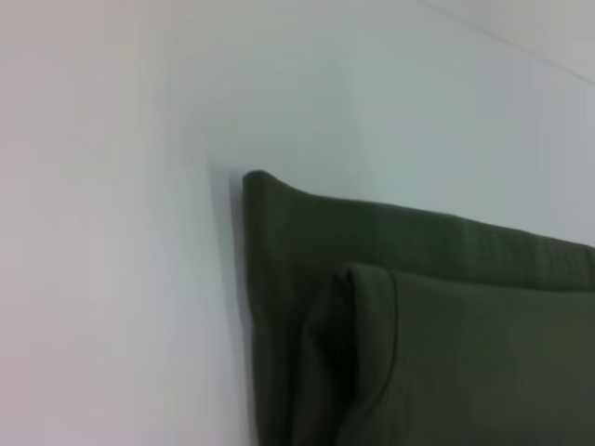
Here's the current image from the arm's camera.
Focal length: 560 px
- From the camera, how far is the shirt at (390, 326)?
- 25.1 cm
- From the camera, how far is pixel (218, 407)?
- 20.3 cm
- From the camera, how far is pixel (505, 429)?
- 26.9 cm
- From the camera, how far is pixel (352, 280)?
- 23.9 cm
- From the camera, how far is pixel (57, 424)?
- 17.2 cm
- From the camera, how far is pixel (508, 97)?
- 40.8 cm
